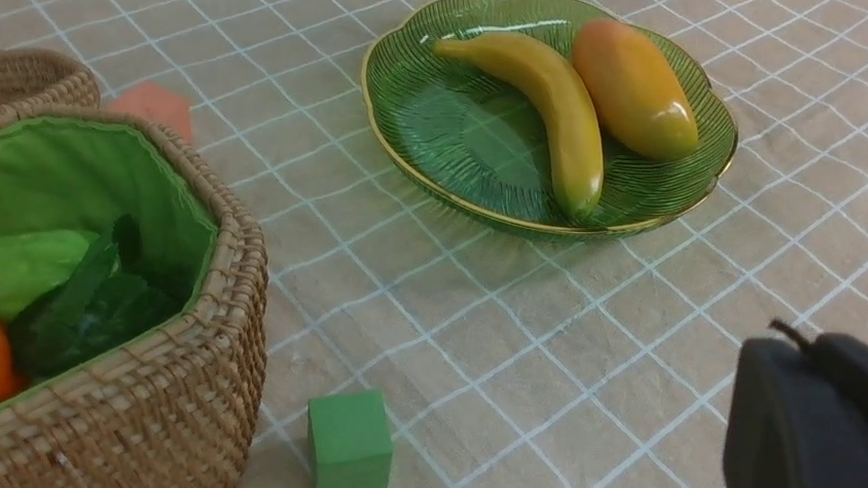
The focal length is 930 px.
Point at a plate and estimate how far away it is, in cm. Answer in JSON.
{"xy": [456, 124], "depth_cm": 67.5}
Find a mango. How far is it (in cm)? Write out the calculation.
Position in the image: (624, 70)
Opposite edges: (595, 108), (673, 72)
Span in the image = √((673 - 595)² + (108 - 72)²) = 86 px
Actual span ≈ 5.9 cm
Depth = focal length · actual span / span in the image = 930 · 5.9 / 86 = 63.8 cm
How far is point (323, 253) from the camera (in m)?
0.568
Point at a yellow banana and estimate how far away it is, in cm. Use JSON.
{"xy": [515, 58], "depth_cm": 67.0}
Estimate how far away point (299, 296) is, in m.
0.541
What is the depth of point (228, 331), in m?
0.370
